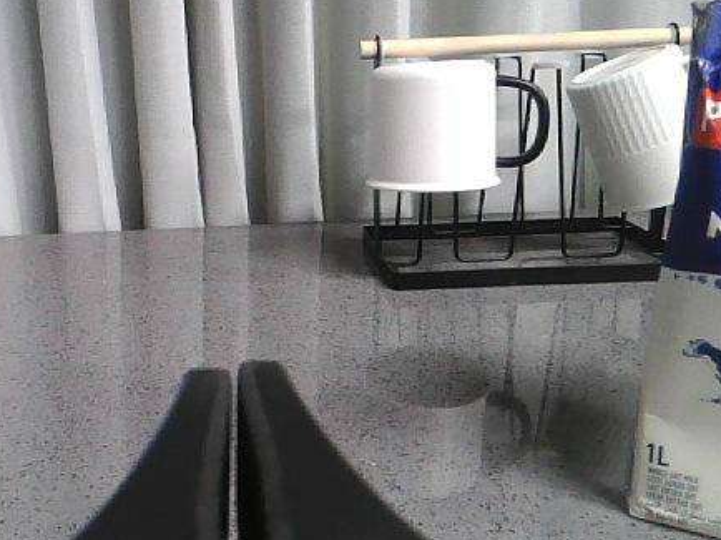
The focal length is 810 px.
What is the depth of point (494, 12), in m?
0.76
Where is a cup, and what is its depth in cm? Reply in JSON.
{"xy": [431, 138], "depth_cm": 55.0}
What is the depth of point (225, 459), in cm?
9.1
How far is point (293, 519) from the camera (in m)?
0.07
